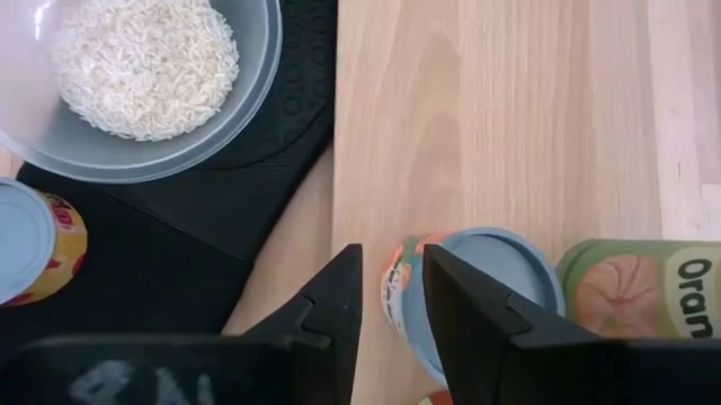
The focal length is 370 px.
Camera-to-blue-lidded can seen at (512, 263) range? I need it in centimeters. The estimated depth of the blue-lidded can seen at (512, 263) from the camera is 14.7 centimetres.
For this image, determine the depth of the orange-labelled can seen at (642, 286). I need it in centimeters. The distance between the lens and the orange-labelled can seen at (642, 286) is 15.3 centimetres.
What's the as-the-crow-flies distance from the blue-lidded can seen at (512, 263) to the orange-labelled can seen at (642, 286)? I need it in centimeters. The Euclidean distance from the blue-lidded can seen at (512, 263) to the orange-labelled can seen at (642, 286) measures 6.0 centimetres.
